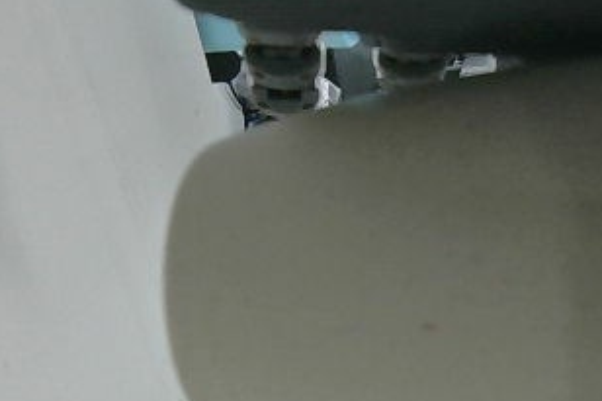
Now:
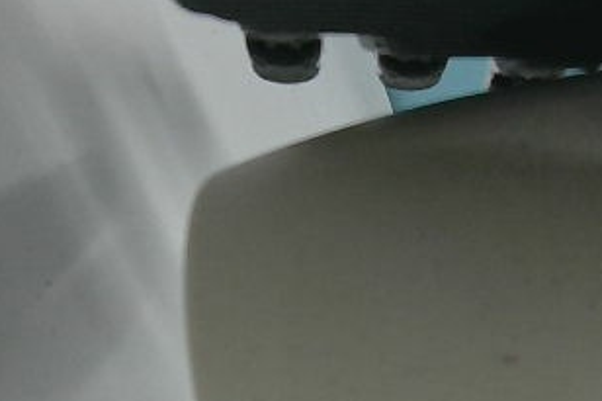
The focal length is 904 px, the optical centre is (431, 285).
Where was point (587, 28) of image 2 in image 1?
on the gripper
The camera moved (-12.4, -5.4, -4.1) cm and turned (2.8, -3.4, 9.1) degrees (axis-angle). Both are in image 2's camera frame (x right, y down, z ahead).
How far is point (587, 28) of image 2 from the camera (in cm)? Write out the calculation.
In image 1: it moves with the camera, so can't triangulate
Depth: about 9.8 cm
